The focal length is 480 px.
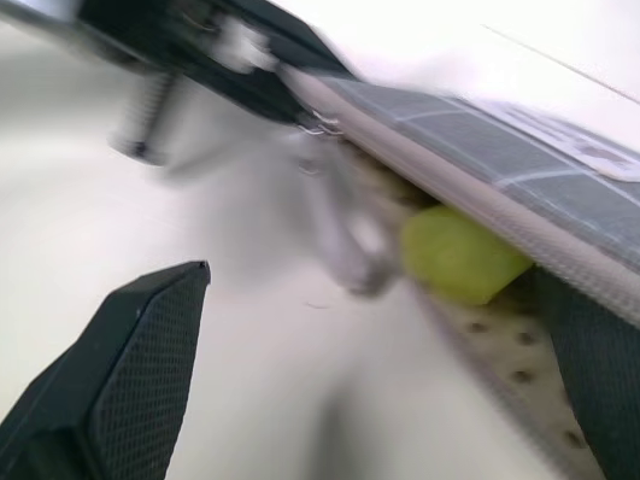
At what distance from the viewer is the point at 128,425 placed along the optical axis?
0.064 m

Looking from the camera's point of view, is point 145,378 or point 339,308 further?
point 339,308

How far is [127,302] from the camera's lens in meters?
0.073

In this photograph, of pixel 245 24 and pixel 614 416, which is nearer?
pixel 614 416

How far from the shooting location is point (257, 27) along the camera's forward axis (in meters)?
0.159

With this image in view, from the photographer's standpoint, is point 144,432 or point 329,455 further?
point 329,455

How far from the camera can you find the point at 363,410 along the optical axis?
0.472ft

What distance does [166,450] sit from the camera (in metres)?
0.076

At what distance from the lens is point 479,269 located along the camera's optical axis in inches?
3.92

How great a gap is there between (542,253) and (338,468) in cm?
9.1

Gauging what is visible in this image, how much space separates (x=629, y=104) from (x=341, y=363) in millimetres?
217

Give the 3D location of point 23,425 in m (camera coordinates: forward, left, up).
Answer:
(0.056, 0.035, -0.022)

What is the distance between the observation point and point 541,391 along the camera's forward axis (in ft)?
0.309

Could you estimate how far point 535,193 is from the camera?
3.02 inches

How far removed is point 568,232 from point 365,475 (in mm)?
95

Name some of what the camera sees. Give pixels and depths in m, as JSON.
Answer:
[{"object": "highlighter", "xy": [465, 258], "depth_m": 0.100}]

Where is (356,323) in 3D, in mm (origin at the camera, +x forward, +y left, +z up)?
(163, -12, -29)
